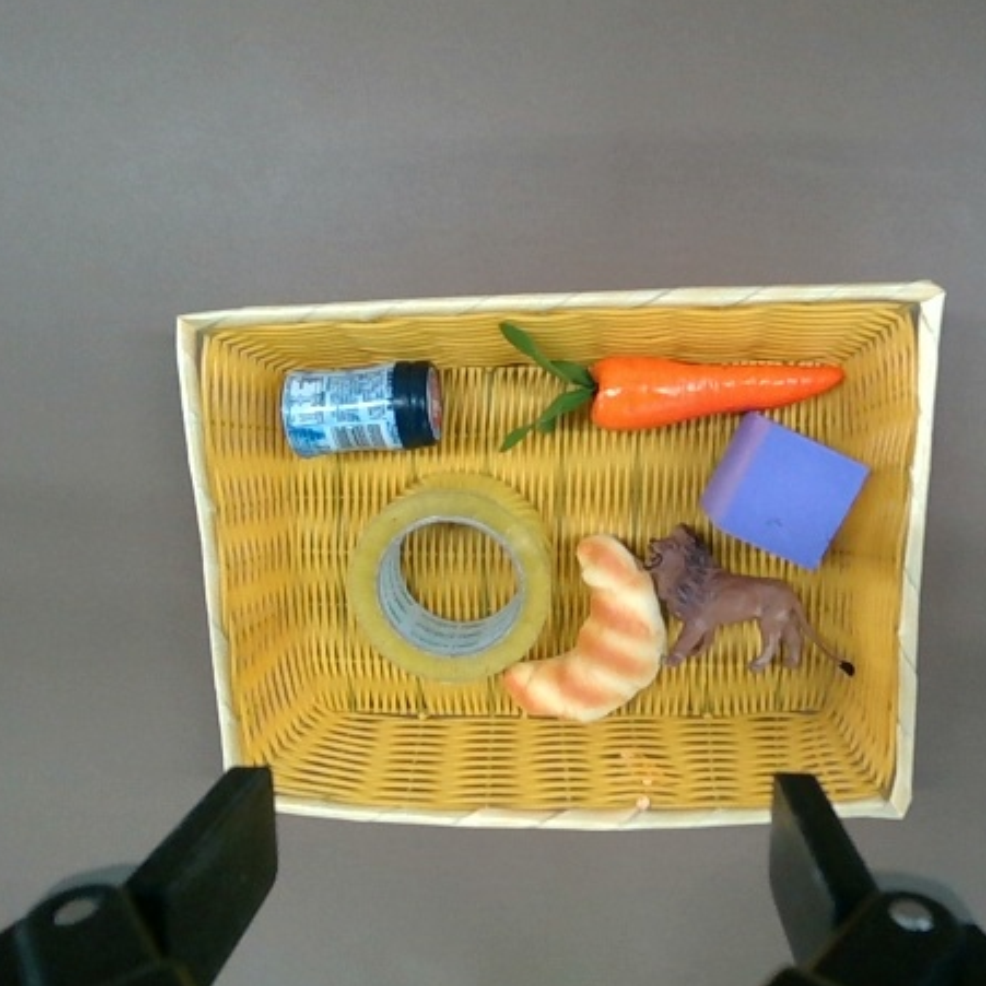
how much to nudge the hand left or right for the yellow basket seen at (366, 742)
Left: 120 mm.
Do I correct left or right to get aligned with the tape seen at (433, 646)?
Left.
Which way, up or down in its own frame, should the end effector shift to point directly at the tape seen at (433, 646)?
Down.
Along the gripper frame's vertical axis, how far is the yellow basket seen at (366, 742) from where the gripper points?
Down: 136 mm.
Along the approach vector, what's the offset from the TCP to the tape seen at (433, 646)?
Approx. 311 mm.
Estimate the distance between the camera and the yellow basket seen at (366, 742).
Approx. 512 mm.
